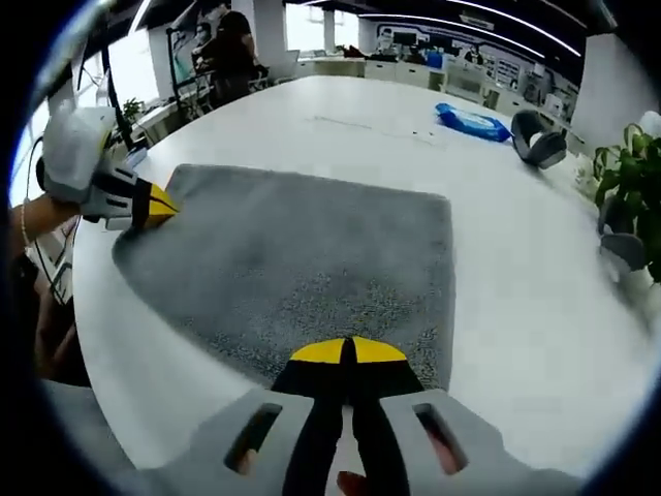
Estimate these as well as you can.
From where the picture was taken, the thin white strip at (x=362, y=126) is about 34.9 cm away.
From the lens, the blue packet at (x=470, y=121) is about 35.8 cm away.
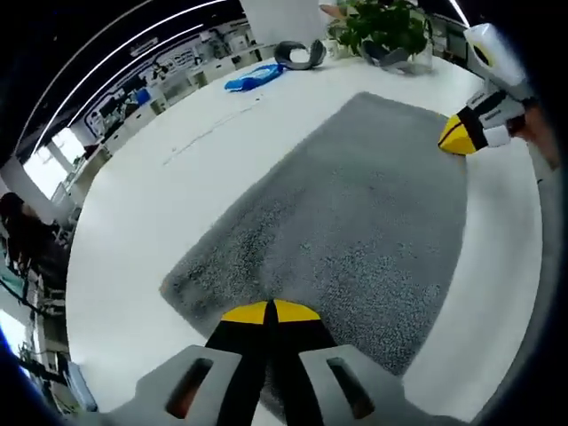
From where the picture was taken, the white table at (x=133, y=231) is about 22.0 cm away.
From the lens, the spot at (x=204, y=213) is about 19.3 cm away.
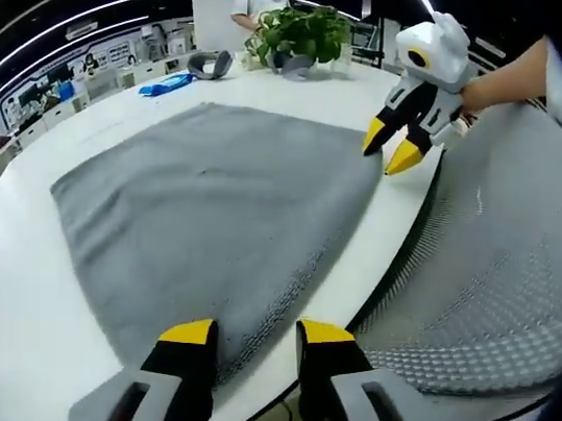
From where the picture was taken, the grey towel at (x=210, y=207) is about 18.3 cm away.
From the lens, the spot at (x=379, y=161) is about 26.2 cm away.
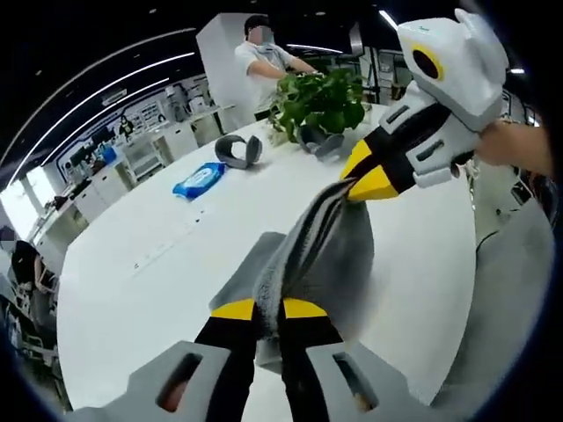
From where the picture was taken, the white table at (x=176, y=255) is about 35.7 cm away.
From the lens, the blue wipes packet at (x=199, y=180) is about 54.6 cm away.
